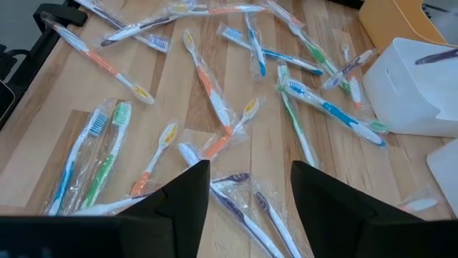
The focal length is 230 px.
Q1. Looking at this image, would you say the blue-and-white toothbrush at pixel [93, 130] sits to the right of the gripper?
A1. No

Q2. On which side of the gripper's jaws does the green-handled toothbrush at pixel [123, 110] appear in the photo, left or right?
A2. Left

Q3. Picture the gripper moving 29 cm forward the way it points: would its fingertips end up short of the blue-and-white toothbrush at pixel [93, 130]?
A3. No

